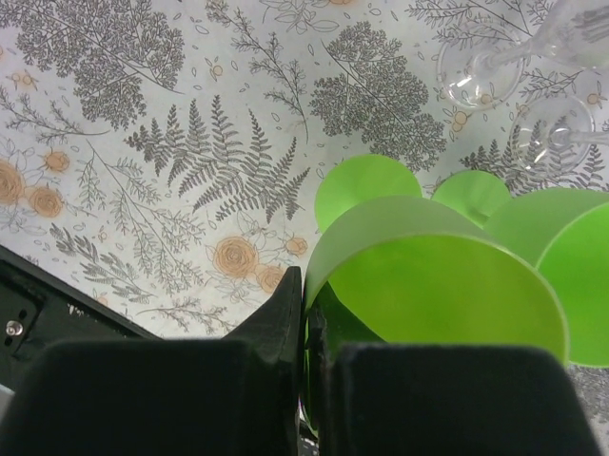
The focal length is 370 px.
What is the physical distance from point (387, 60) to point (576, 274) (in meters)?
0.20

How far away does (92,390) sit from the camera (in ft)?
0.10

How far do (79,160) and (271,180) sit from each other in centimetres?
16.8

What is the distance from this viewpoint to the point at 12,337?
35.8cm

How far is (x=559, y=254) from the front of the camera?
0.725ft

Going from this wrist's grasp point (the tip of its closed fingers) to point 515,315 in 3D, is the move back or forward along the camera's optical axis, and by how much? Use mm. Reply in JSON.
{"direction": "back", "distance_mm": 18}

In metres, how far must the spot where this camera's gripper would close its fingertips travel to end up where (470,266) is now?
0.07

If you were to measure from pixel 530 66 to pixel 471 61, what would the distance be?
0.05m

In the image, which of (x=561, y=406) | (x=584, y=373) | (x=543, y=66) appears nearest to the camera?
(x=561, y=406)

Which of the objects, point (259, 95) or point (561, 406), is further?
point (259, 95)

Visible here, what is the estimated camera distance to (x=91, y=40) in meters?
0.29

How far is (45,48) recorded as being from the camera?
29.7 centimetres

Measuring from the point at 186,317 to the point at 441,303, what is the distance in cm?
27.1

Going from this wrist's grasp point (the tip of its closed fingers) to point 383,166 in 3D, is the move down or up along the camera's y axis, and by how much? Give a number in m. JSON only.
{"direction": "up", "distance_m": 0.062}

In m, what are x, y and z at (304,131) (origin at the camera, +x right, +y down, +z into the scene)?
(-0.002, -0.085, 0.313)

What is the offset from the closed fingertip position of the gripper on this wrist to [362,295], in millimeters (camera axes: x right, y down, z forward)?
(25, 10, 17)

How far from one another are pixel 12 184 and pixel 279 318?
351 mm

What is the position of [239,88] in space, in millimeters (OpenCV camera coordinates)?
(-56, -118, 304)

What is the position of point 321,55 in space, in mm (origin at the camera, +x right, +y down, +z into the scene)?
(11, -142, 297)

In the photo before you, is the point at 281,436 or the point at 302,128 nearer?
the point at 281,436

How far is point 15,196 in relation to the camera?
32.9 cm

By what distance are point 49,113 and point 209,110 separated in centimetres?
13.6

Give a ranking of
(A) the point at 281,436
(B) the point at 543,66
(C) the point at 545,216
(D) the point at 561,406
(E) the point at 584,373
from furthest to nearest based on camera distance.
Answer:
(E) the point at 584,373
(B) the point at 543,66
(C) the point at 545,216
(A) the point at 281,436
(D) the point at 561,406

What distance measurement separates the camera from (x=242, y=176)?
32.3 centimetres

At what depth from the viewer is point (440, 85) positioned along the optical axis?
0.30m

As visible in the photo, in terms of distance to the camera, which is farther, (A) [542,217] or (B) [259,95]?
(B) [259,95]

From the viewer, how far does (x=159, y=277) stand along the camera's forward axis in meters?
0.35
